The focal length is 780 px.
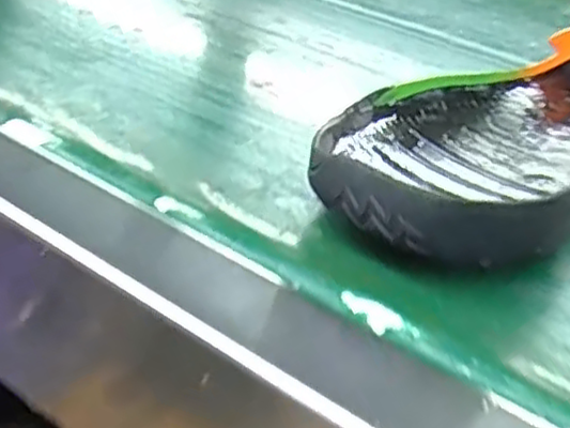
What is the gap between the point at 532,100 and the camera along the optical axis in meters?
0.385

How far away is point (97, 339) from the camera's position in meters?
0.867

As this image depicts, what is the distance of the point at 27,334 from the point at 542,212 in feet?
2.369

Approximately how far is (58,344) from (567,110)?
2.132ft

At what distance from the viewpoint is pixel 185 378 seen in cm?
82.6

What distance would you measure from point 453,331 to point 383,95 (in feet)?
0.430

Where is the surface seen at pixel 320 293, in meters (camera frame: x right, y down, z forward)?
(0.011, 0.026, 0.251)

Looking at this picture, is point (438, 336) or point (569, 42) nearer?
point (438, 336)

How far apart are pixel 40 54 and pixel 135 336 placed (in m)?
0.315

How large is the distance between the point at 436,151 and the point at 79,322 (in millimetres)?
626

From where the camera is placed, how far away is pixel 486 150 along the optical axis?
0.335m

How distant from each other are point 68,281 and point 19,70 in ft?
0.779

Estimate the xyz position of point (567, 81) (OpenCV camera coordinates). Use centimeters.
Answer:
(15.3, -7.1, 41.2)

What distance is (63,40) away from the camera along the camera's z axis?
0.731m

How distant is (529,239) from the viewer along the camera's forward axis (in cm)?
26.2

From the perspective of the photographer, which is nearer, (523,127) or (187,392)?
(523,127)

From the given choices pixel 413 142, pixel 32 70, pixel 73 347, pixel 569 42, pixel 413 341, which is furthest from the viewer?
pixel 73 347

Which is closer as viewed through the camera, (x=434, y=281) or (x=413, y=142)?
(x=434, y=281)

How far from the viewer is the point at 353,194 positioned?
0.241m

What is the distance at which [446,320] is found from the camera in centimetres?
24.0

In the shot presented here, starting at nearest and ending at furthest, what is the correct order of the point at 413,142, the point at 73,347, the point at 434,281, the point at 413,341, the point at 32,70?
the point at 413,341 → the point at 434,281 → the point at 413,142 → the point at 32,70 → the point at 73,347

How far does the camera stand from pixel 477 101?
371 mm

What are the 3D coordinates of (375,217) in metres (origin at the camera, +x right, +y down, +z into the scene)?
(0.028, 0.001, 0.241)
